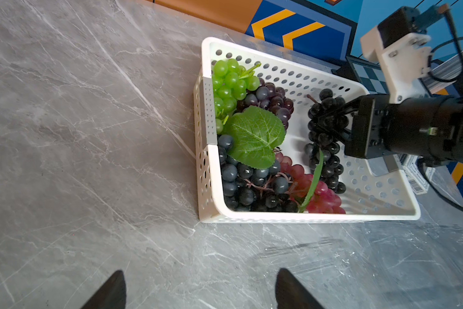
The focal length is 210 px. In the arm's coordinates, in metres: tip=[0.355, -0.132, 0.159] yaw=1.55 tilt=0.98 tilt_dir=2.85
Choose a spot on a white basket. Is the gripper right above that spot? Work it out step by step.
White basket: at (298, 216)
Spot straight below the gripper: (152, 276)
Offset right in the picture ≈ 0.120 m
Offset up in the picture ≈ 0.048 m
Picture right, in the arm's axes = (cos(yaw), sin(yaw)) = (cos(1.55), sin(1.55)) = (0.021, 1.000)
Picture up, in the arm's axes = (-sin(yaw), cos(yaw)) = (-1.000, 0.021)
Move = offset right × picture right + offset up × picture up = 0.120 × (0.021, 1.000) + 0.048 × (-1.000, 0.021) = (-0.045, 0.121) m
Goal = tip + move = (0.355, -0.132) + (-0.045, 0.121) = (0.310, -0.011) m
Distance to move = √((-0.045)² + 0.121²) = 0.129 m
Lined up (within 0.02 m)? 0.129 ≥ 0.02, so no
